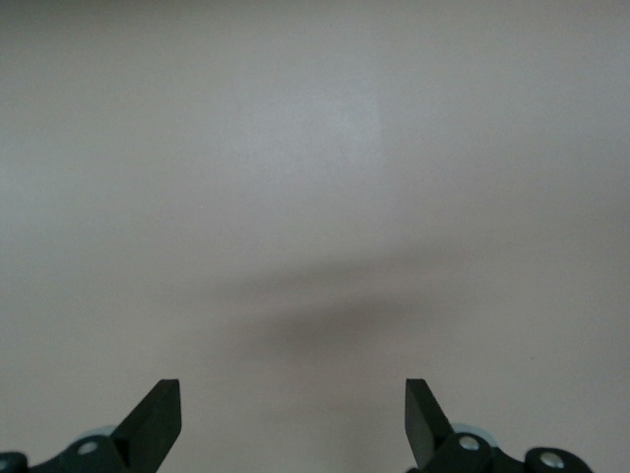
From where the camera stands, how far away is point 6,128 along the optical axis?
1.781ft

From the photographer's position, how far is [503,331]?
56.7 cm

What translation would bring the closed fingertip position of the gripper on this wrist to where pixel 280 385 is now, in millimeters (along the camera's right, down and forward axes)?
(-48, 161, 423)

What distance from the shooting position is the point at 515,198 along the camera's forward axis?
0.540m

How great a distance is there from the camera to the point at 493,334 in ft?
1.865

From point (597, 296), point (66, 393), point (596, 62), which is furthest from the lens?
point (66, 393)

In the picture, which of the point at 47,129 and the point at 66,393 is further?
the point at 66,393

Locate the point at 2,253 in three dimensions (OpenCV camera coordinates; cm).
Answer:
(-47.5, 1.9, 56.9)

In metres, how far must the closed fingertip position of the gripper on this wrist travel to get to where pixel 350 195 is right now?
0.405

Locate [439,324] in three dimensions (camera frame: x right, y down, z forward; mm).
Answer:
(181, 125, 568)

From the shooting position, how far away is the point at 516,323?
1.854ft

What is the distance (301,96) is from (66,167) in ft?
1.166

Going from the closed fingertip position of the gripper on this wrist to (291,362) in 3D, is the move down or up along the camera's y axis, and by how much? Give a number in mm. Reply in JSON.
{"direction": "down", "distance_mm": 123}

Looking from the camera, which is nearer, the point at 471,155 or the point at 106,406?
the point at 471,155

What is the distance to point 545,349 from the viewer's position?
0.570 m

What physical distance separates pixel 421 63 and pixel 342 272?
31.0cm

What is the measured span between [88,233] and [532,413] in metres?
0.727

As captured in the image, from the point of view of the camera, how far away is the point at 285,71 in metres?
0.523

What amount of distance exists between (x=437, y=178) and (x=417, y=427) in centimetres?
45.4

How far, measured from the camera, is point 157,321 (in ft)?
1.896

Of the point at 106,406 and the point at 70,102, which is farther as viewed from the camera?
the point at 106,406

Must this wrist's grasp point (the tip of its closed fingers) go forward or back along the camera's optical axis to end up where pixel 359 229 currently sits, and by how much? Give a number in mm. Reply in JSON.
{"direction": "forward", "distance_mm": 387}

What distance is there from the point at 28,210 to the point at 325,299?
1.506 feet

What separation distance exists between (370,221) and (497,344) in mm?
268

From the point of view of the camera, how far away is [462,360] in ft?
1.886

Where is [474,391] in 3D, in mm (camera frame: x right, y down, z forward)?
(240, 231, 581)

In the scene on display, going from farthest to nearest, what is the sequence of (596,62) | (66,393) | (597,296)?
(66,393)
(597,296)
(596,62)
